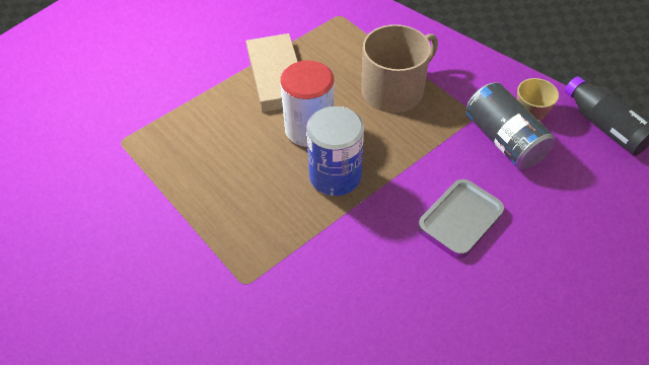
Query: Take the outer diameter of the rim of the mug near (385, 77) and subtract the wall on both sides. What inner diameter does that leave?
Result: 9.3 cm.
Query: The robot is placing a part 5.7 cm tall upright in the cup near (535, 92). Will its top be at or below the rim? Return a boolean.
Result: False
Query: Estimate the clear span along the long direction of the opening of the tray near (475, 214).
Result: 9.5 cm.
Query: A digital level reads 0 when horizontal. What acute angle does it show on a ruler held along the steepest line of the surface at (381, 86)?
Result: 90°.
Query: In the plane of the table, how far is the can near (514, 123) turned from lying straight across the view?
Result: 60°.
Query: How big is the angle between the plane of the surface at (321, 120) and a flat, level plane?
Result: 0°.
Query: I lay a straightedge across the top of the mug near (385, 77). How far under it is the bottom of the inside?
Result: 8.6 cm.
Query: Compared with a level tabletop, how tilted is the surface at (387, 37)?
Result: 90°.
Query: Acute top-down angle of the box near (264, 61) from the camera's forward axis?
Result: 12°.
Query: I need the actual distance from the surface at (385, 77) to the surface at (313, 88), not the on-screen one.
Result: 12.4 cm.
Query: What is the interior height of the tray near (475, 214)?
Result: 0.8 cm.
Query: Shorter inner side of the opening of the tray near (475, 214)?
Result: 6.5 cm.
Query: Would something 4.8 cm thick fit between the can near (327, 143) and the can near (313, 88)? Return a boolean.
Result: False
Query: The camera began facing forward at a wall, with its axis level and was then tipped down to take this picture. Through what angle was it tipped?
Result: 54°.
